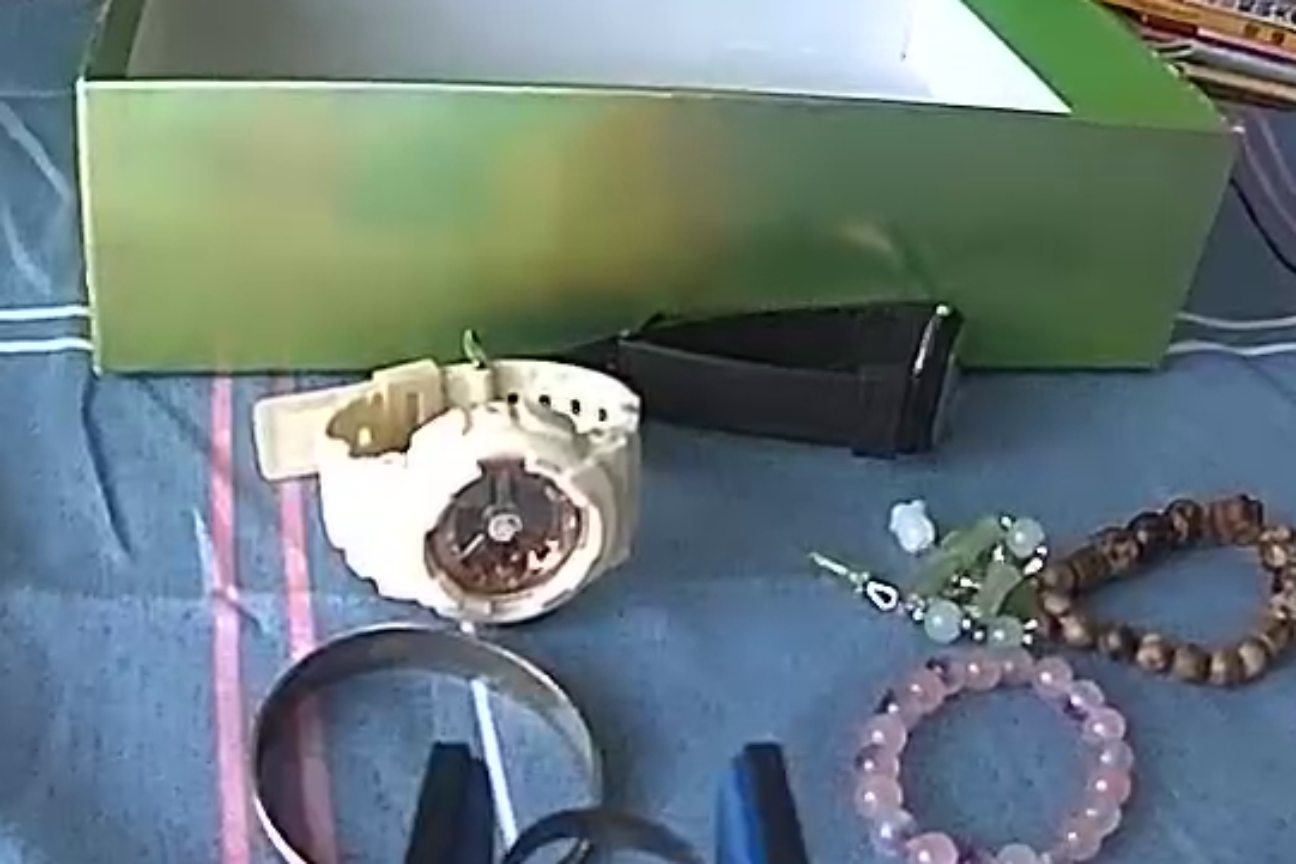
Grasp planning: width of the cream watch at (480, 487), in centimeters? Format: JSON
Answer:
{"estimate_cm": 5.8}
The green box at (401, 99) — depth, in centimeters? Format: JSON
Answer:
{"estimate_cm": 29.1}
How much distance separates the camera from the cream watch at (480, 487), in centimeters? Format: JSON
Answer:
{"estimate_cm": 25.7}
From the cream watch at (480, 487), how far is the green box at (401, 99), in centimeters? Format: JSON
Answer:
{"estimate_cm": 8.5}
